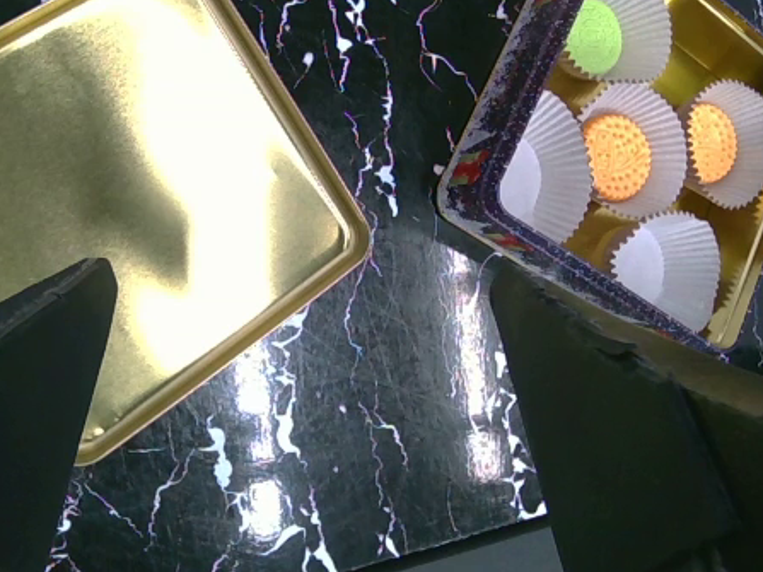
If you stuck a marker halfway between the gold square lid near x=106, y=190 and the green cookie near x=594, y=36, which side of the marker would the green cookie near x=594, y=36 be on, left or right? Right
When the green cookie near x=594, y=36 is pulled away from the gold square lid near x=106, y=190, which side of the green cookie near x=594, y=36 goes first, right or left? Right
